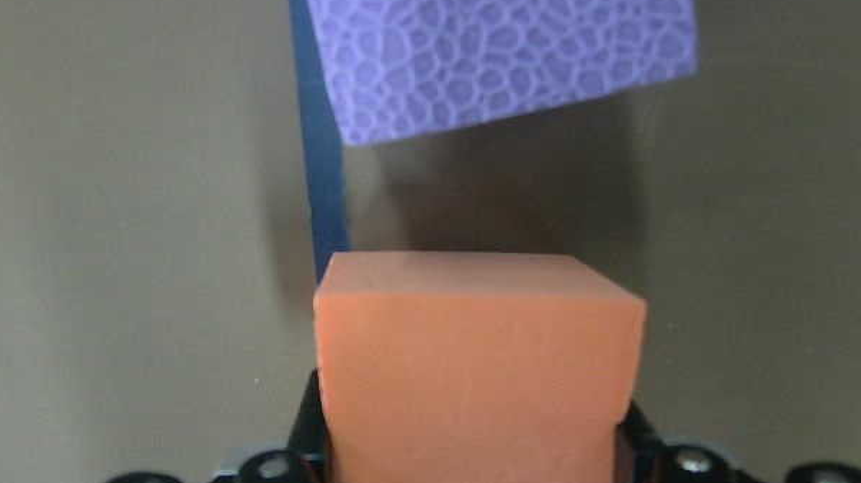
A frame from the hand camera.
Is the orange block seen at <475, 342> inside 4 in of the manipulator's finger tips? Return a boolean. true
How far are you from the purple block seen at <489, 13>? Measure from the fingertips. 9.2 cm
